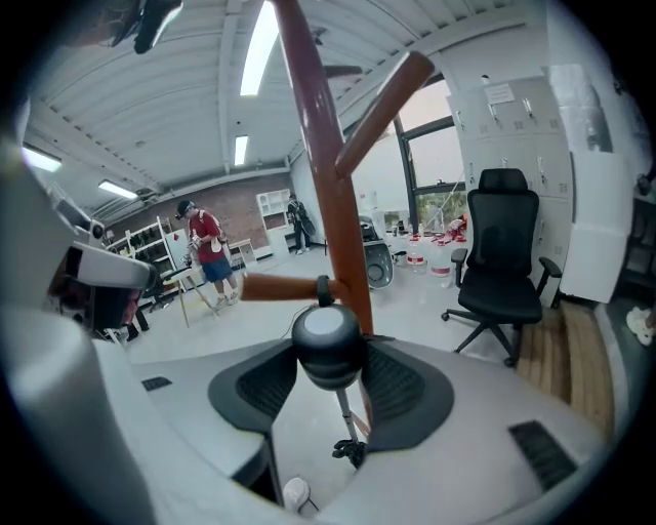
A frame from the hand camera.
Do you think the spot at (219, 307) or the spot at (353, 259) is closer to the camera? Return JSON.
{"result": "spot at (353, 259)"}
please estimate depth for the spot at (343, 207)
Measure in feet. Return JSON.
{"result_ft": 0.4}
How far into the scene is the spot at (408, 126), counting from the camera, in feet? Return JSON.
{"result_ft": 5.6}
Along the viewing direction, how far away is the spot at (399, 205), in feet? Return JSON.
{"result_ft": 7.9}
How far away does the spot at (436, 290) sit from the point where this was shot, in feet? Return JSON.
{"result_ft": 5.0}
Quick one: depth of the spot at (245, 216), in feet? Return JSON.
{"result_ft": 13.5}
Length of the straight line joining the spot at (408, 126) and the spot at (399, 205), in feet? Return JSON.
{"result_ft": 4.1}
